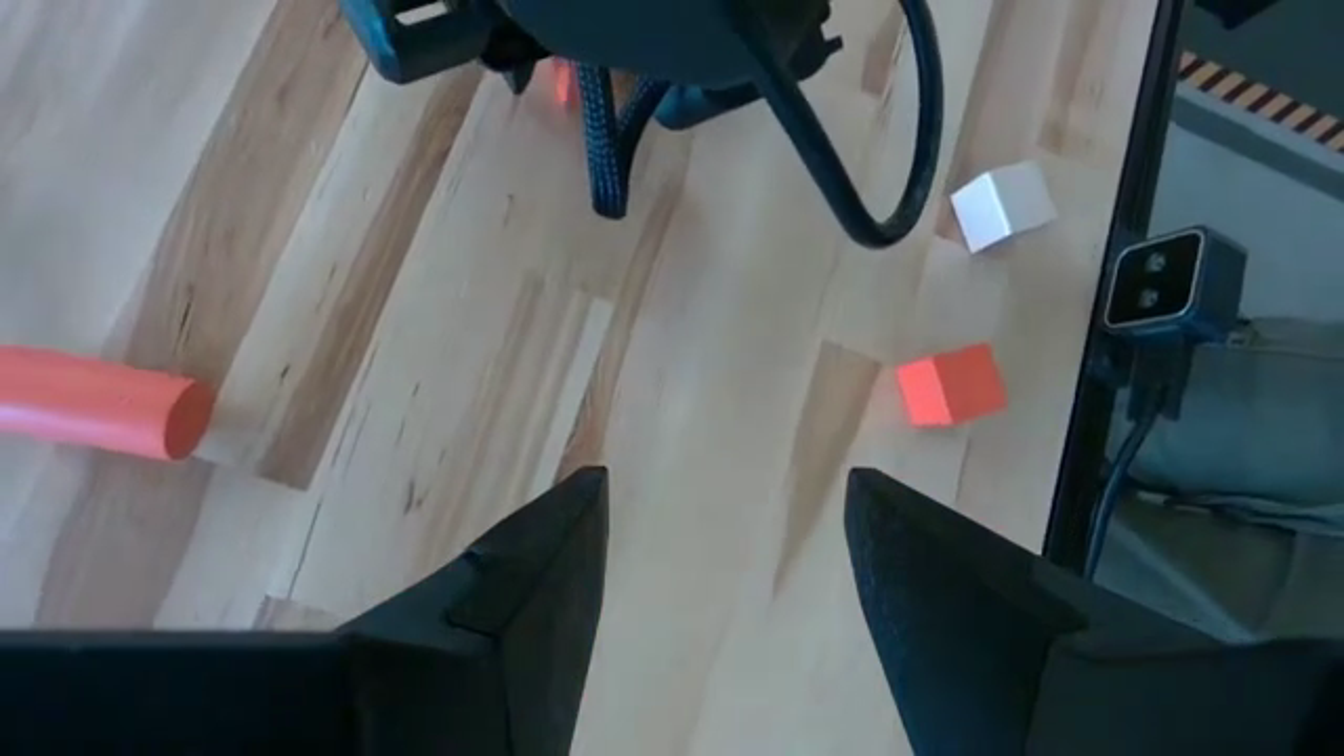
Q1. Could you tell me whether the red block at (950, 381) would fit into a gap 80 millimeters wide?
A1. yes

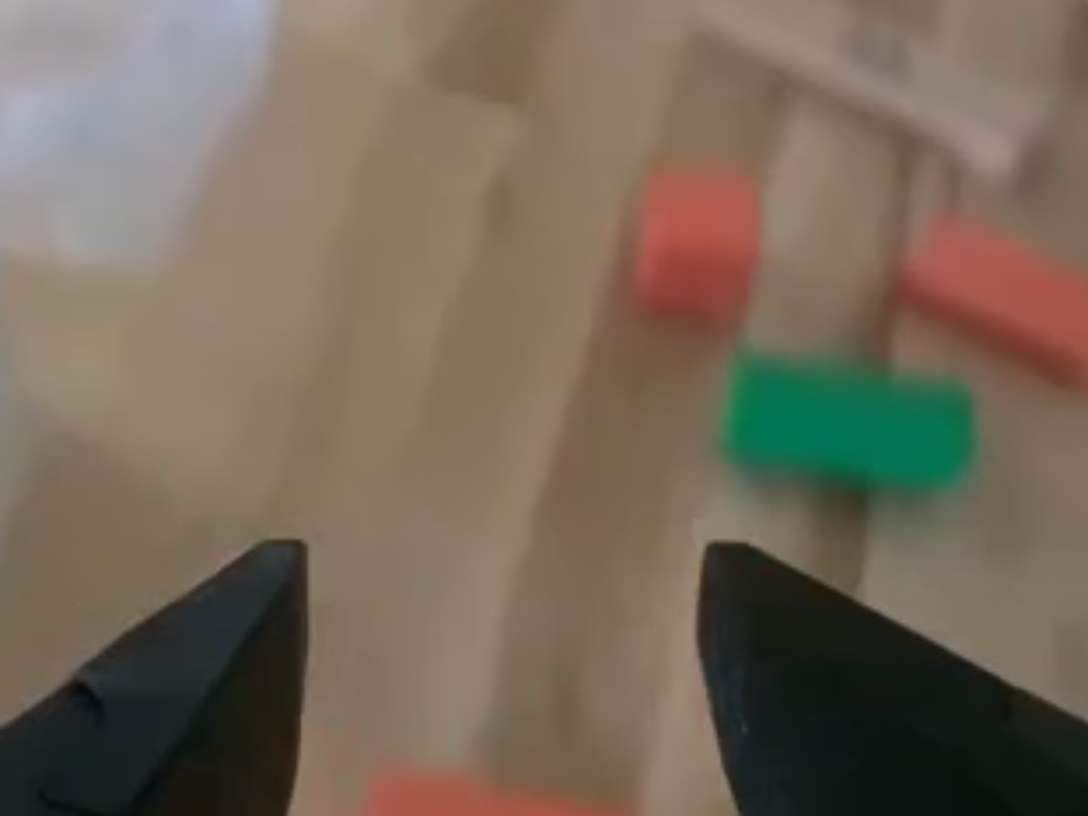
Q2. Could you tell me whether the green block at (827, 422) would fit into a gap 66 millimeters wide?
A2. yes

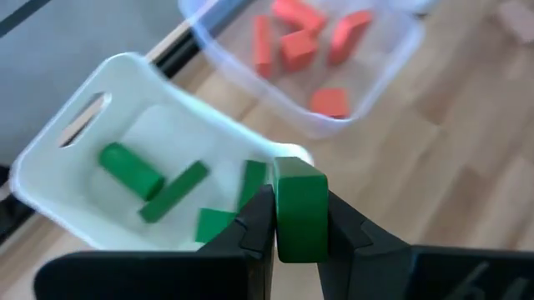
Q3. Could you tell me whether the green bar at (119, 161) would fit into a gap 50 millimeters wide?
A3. yes

